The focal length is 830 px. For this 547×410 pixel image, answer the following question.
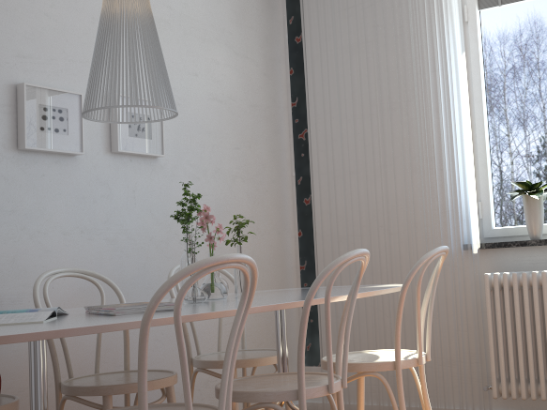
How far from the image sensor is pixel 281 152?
5.04m

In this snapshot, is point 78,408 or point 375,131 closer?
point 78,408

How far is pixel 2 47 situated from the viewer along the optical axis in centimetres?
345

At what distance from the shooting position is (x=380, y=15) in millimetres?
4691

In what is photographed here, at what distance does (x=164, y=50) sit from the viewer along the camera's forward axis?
425cm

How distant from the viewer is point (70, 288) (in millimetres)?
3642

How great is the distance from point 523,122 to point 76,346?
8.58 ft

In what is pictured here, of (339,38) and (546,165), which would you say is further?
(339,38)

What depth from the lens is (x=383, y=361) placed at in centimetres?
298

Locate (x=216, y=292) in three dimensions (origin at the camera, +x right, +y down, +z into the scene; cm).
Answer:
(-20, 31, 301)

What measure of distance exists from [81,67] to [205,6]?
1.01 m

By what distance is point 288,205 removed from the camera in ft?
16.6

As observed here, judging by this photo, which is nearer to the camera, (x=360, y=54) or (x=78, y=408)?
(x=78, y=408)

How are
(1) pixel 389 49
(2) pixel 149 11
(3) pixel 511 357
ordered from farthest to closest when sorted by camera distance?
(1) pixel 389 49, (3) pixel 511 357, (2) pixel 149 11

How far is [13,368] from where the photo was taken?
11.1 ft

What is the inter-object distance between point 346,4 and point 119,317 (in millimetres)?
3091

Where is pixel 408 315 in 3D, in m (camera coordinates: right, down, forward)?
(0.74, 0.61, 4.53)

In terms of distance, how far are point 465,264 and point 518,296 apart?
0.39 metres

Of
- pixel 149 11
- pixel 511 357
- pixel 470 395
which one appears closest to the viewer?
pixel 149 11

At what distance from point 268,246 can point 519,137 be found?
1.55m

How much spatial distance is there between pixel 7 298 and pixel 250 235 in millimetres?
1624

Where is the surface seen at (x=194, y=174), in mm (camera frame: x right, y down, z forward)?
(-407, -157, 4361)

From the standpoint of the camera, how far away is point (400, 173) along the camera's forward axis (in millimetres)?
4588
